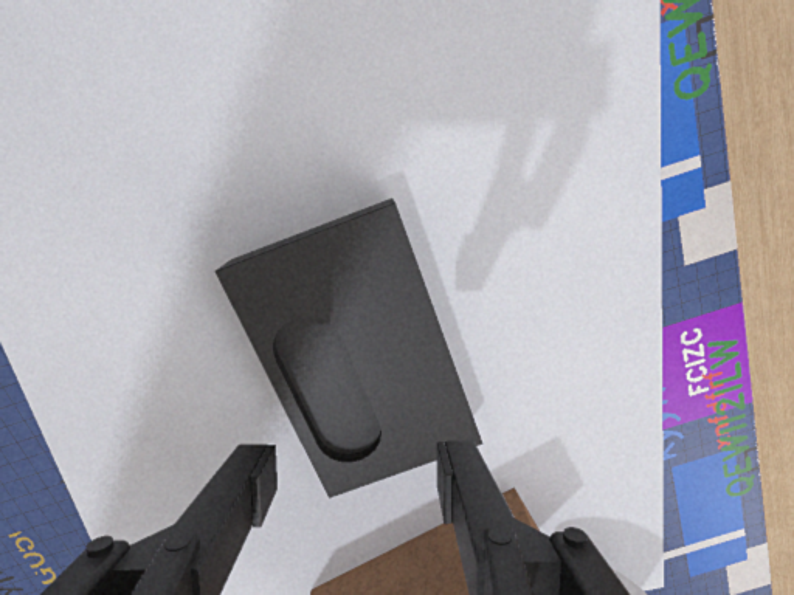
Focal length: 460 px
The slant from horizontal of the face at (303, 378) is 0 degrees.
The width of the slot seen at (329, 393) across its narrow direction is 2.9 cm.
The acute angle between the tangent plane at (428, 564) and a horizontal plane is 90 degrees.
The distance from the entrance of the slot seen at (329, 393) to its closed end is 0.7 cm.
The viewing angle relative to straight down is 17 degrees.
